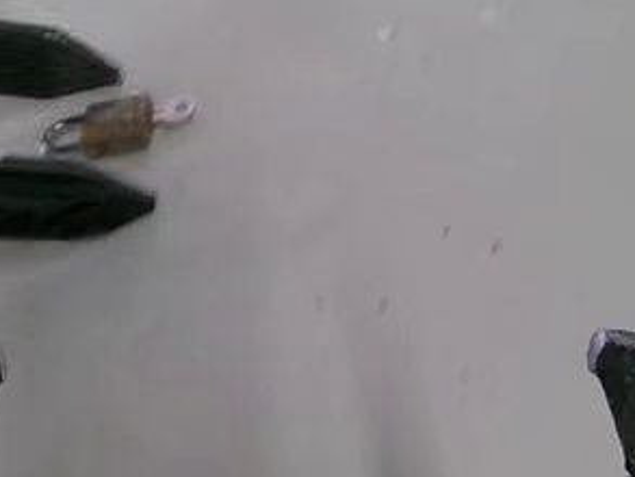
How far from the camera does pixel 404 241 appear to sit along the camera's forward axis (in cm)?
23.9

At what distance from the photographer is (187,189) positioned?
0.270 m

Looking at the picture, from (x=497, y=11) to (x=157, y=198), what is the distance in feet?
0.420

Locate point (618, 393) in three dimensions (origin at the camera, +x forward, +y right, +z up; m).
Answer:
(0.100, 0.034, -0.018)

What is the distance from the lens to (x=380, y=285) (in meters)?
0.230

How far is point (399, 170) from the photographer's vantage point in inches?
10.13

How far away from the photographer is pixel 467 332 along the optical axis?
215 millimetres

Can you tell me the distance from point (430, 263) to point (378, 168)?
0.135ft

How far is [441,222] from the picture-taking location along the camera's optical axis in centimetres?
24.0

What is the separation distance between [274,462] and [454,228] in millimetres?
81

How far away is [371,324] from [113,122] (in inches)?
4.96

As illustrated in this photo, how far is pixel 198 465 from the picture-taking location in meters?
0.204

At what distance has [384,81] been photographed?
28.6cm

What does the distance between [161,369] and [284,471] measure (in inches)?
1.85

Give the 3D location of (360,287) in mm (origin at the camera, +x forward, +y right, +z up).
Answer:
(231, 11, -13)

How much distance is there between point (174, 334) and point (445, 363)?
0.073 metres

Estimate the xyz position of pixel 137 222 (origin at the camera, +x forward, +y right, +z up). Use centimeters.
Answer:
(26.4, -5.6, 0.5)

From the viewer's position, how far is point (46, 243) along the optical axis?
265 millimetres
